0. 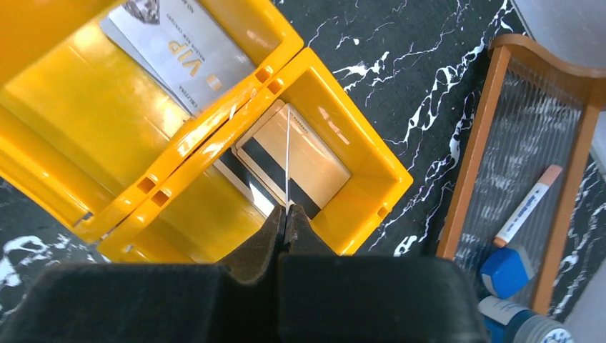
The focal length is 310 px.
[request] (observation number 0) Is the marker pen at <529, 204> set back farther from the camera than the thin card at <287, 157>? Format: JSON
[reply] {"value": true}
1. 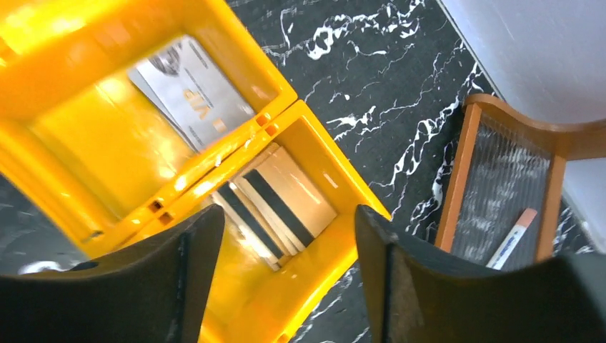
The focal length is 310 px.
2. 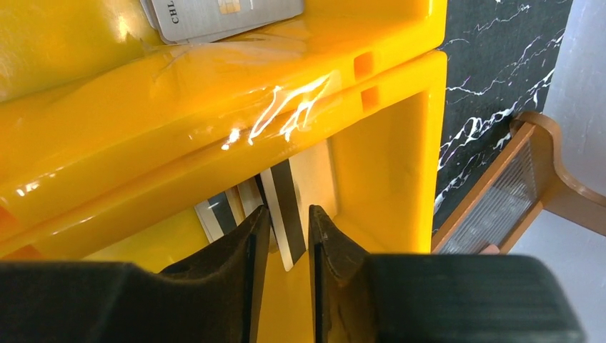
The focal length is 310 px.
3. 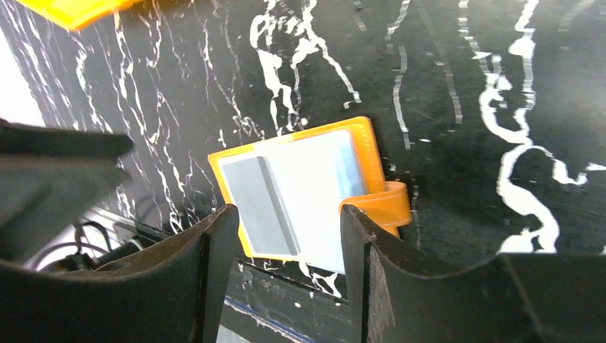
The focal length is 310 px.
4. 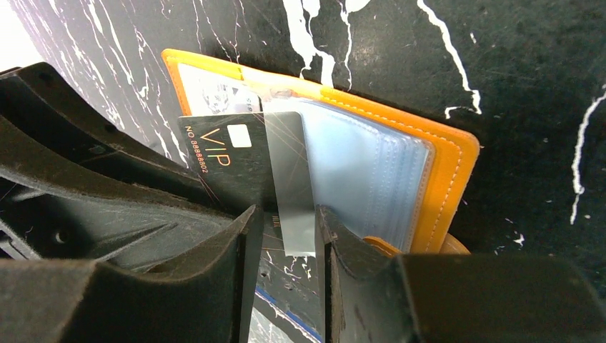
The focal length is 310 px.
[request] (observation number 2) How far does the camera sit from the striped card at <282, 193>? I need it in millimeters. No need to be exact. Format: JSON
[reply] {"value_mm": 159}
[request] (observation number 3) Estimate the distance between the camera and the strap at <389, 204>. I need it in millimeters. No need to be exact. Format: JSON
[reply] {"value_mm": 172}
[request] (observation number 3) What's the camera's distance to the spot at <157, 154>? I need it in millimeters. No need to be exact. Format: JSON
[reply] {"value_mm": 346}
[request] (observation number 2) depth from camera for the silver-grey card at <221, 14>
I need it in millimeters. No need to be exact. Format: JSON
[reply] {"value_mm": 119}
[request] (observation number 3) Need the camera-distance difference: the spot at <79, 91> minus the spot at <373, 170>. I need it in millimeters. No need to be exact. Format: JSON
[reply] {"value_mm": 228}
